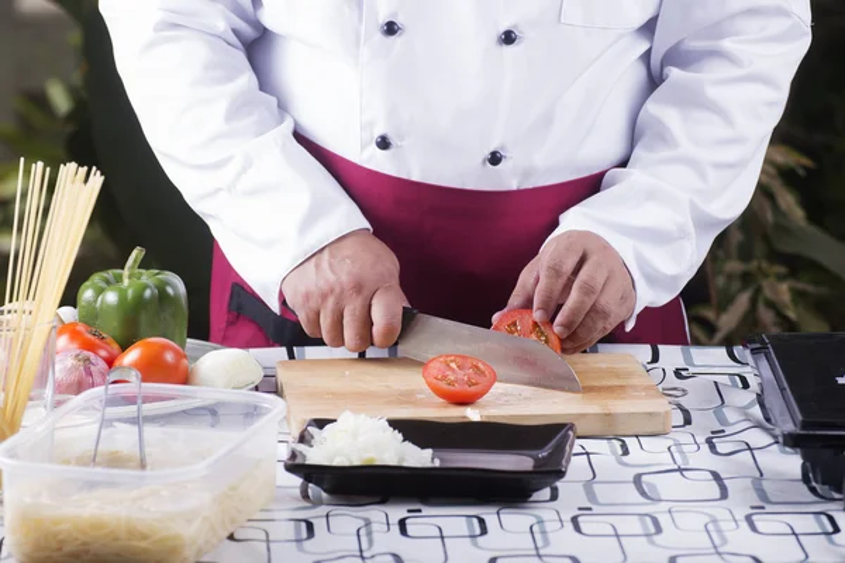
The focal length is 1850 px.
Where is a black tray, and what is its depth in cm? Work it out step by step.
Position in the image: (459, 460)
Endpoints: (290, 472), (569, 455)
Apparent span = sqrt((569 - 290)^2 + (472 - 455)^2) = 280 px
Physical span ≈ 20.3 cm
Distance from the camera = focal length * physical span / apparent span = 1850 * 20.3 / 280 = 134.1 cm
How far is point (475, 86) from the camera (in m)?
1.756
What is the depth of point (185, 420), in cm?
136.2
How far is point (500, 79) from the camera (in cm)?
175.9
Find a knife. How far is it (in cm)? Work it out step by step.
Position in the image: (480, 346)
Endpoints: (283, 304), (576, 375)
Apparent span = sqrt((576 - 283)^2 + (375 - 304)^2) = 301 px
Physical span ≈ 26.2 cm
Distance from the camera = focal length * physical span / apparent span = 1850 * 26.2 / 301 = 161.0 cm
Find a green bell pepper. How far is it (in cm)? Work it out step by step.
Position in the image: (135, 303)
Endpoints: (76, 294), (186, 311)
Apparent span = sqrt((186 - 76)^2 + (311 - 294)^2) = 111 px
Physical span ≈ 10.2 cm
Distance from the camera = focal length * physical span / apparent span = 1850 * 10.2 / 111 = 170.0 cm
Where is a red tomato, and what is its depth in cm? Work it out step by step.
Position in the image: (157, 361)
Endpoints: (121, 353), (189, 368)
Apparent span = sqrt((189 - 121)^2 + (368 - 353)^2) = 70 px
Physical span ≈ 5.7 cm
Distance from the camera = focal length * physical span / apparent span = 1850 * 5.7 / 70 = 150.6 cm
